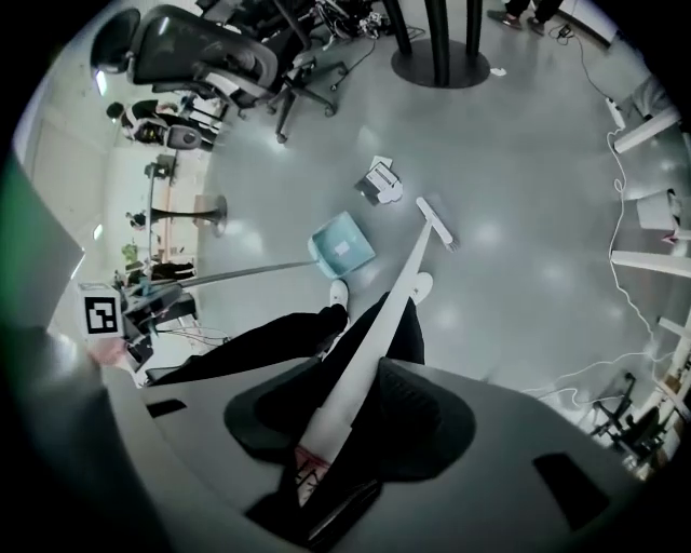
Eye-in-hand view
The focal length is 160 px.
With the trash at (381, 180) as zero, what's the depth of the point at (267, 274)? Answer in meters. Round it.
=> 0.49 m
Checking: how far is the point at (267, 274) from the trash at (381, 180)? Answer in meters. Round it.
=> 1.05 m
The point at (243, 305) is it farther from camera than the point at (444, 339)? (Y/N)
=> Y
